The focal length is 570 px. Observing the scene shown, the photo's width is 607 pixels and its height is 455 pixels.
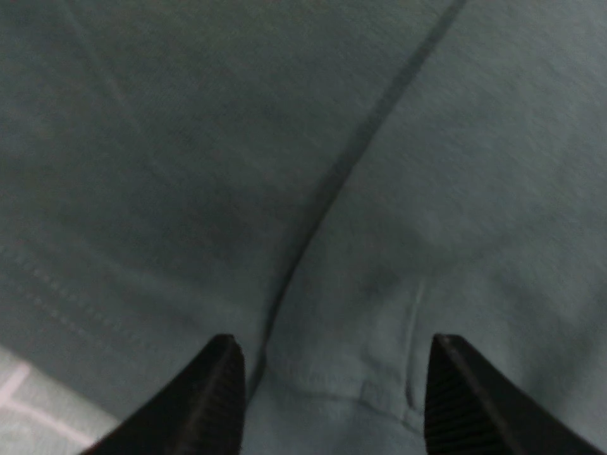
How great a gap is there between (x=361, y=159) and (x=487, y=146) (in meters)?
0.029

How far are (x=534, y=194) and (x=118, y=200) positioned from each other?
0.097 meters

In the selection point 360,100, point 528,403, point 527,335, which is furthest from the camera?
point 527,335

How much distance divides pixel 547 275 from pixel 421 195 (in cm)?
3.9

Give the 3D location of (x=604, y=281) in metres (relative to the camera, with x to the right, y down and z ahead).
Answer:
(0.076, 0.014, 0.141)

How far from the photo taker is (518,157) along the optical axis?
13.1 cm

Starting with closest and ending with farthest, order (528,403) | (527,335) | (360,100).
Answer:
(528,403), (360,100), (527,335)

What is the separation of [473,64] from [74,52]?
0.084 meters

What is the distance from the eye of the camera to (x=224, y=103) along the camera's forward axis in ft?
0.407

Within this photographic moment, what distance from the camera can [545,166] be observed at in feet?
0.436

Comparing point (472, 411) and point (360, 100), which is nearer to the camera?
point (472, 411)

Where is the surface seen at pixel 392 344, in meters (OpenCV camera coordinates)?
(0.023, 0.030, 0.146)

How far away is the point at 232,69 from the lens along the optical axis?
4.80 inches

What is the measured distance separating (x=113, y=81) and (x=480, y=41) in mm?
78

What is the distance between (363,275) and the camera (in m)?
0.139

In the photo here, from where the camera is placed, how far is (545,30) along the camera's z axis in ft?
0.402

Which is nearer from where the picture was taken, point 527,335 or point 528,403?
point 528,403

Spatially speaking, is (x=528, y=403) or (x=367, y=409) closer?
(x=528, y=403)

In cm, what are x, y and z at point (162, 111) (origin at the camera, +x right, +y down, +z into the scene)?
(-3.0, -2.5, 12.4)

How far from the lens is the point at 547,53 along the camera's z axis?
0.407 feet

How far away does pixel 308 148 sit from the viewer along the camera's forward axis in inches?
5.04

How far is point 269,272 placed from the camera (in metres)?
0.138
